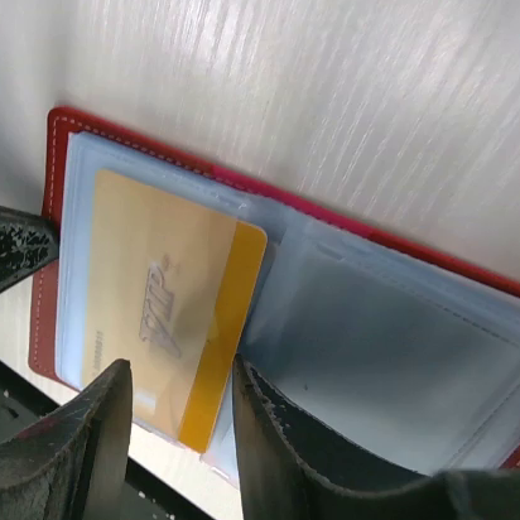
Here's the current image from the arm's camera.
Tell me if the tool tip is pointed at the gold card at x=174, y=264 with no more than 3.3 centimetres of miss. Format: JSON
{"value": true}

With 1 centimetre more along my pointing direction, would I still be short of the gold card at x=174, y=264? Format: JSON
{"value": true}

